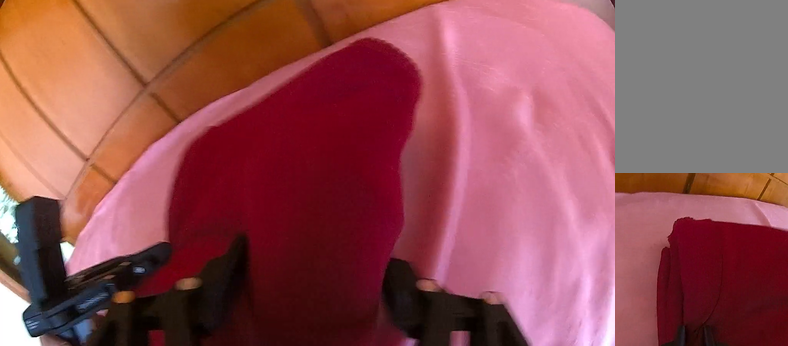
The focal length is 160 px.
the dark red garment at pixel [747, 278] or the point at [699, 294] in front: the point at [699, 294]
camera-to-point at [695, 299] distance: 0.143 m
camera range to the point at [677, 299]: 0.150 m
